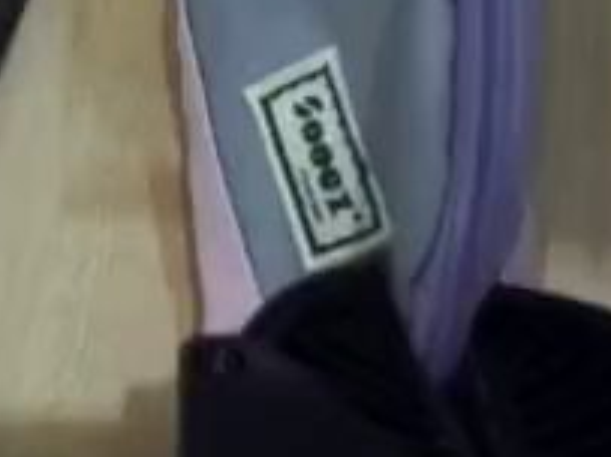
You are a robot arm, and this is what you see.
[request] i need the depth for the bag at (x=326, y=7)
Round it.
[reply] Somewhere near 21 cm.
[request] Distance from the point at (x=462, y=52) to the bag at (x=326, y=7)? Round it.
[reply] About 3 cm.
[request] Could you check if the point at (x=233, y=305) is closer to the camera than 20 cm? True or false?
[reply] False
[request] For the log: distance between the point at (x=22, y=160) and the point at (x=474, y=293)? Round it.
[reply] Looks like 12 cm.
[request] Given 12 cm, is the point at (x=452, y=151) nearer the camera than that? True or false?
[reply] False
